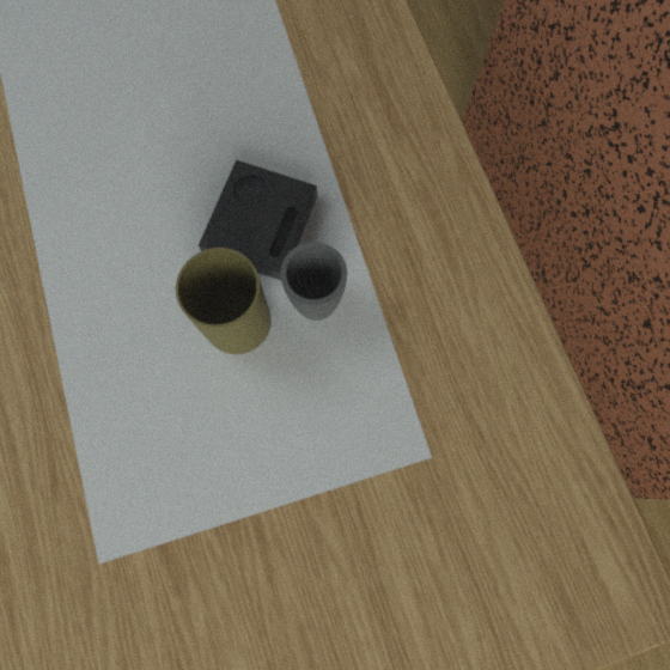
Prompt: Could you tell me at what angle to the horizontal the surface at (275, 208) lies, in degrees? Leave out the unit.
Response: 0

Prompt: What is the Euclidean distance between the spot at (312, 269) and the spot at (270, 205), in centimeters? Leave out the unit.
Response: 7.5

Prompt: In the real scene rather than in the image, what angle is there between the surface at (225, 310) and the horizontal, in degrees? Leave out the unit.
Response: 0

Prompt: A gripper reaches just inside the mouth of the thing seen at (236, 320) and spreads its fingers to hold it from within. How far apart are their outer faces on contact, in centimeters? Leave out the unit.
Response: 5.6

